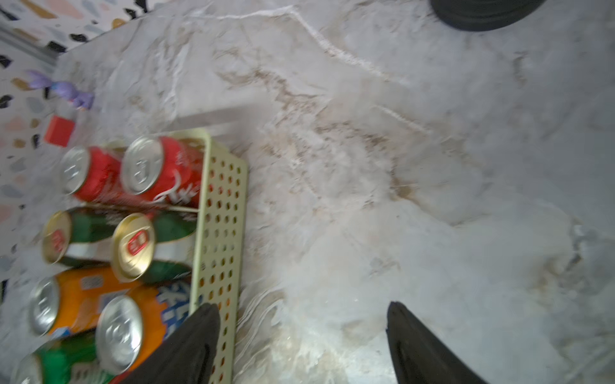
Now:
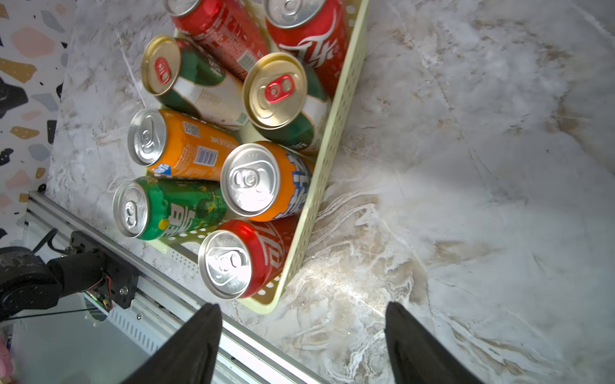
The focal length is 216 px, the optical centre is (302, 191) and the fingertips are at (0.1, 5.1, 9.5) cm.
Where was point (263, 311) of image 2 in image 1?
out of view
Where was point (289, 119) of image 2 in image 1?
[145, 267]
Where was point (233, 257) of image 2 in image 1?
out of view
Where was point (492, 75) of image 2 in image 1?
[340, 164]
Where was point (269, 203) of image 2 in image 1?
[136, 354]
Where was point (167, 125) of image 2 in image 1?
[61, 289]
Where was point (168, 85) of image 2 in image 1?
[60, 253]
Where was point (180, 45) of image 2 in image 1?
[71, 216]
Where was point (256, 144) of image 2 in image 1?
[124, 296]
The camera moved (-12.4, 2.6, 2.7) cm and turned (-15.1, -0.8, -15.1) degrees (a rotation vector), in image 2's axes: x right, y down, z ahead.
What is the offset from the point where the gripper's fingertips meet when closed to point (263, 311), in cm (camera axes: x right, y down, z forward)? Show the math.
In image 1: out of view, so can't triangulate
Depth ≈ 20.2 cm
Right of the camera ≈ -3.7 cm
Down from the camera ≈ 10.5 cm
From the fingertips = (right, down, depth) − fingertips = (-3.7, 10.5, 20.2) − (0.1, 5.1, 9.5) = (-3.8, 5.4, 10.7) cm
Between the fingers? no
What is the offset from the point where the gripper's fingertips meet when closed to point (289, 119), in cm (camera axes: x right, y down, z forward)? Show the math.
In image 1: (145, 267)
Lens distortion: small
Without the rotation = (145, 267) rotated by (15.1, 0.8, 15.1) degrees = (148, 167)
Shift in x = 148 − 289 = -141 px
Pixels from centre = 148 − 302 = -154 px
Depth = (focal length × move right − pixels from centre × move ahead) ÷ shift = (216 × (-12.4) − (-154) × 2.7) ÷ (-141) = (-2678.4 − (-415.8)) ÷ (-141) = -2262.6 ÷ (-141) = 16.0 cm
Right of the camera ≈ -1.0 cm
Down from the camera ≈ -5.0 cm
From the fingertips = (right, down, depth) − fingertips = (-1.0, -5.0, 16.0) − (0.1, 5.1, 9.5) = (-1.1, -10.1, 6.5) cm
Between the fingers? no
